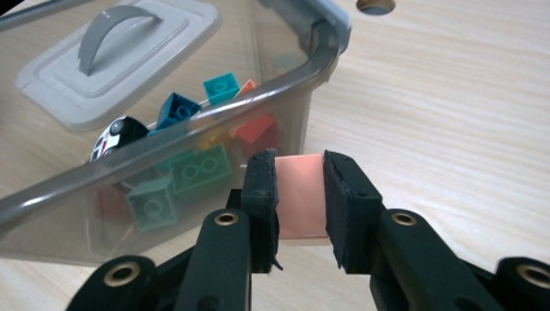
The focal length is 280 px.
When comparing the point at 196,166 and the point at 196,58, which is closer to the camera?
the point at 196,166

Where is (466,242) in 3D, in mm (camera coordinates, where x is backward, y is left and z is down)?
(-206, -141, 65)

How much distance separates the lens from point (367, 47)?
326mm

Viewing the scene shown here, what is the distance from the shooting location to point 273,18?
19.7cm

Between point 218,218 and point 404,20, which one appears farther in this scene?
point 404,20

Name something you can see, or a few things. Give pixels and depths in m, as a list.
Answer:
- pale pink brick (298,195): 0.110 m
- small toy car (116,138): 0.232 m

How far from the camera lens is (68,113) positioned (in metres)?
0.311

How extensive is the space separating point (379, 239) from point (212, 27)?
369 mm

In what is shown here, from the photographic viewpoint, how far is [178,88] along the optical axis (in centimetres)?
32.3

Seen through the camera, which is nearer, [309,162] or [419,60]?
[309,162]

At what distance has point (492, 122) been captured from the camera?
256 mm

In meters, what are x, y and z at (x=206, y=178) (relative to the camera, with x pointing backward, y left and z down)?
(-0.175, 0.042, 0.014)

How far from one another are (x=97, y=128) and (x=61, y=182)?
22.0cm

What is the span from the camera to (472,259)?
19.9 cm

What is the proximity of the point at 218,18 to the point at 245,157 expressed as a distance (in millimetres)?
280

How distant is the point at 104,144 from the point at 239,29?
230mm

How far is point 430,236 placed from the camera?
65 millimetres

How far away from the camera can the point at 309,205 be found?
0.108 m
